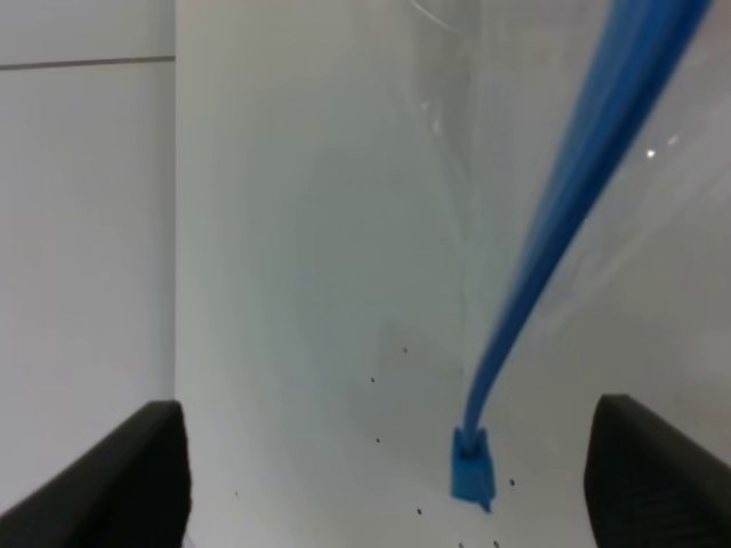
**Question:** In terms of distance from the camera, does the spot at (6, 183) exceed the spot at (551, 231)? Return a boolean.
**Answer:** True

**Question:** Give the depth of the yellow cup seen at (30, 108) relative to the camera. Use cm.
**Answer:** Not in view

**Question:** Would you say the spot at (411, 153) or the spot at (32, 226) is farther from the camera?
**Answer:** The spot at (32, 226)

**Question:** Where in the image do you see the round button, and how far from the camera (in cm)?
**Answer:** Not visible

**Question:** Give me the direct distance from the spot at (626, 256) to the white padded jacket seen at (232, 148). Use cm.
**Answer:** White padded jacket not visible

